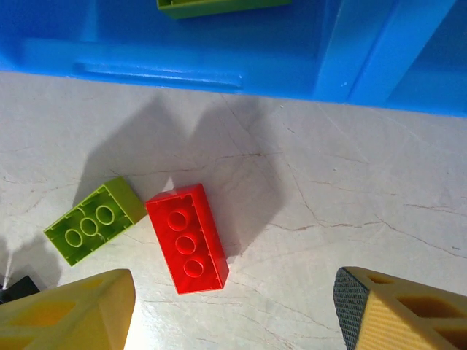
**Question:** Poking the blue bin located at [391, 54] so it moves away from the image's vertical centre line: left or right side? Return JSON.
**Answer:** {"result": "left"}

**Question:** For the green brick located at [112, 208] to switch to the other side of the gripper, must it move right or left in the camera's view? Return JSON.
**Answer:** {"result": "right"}

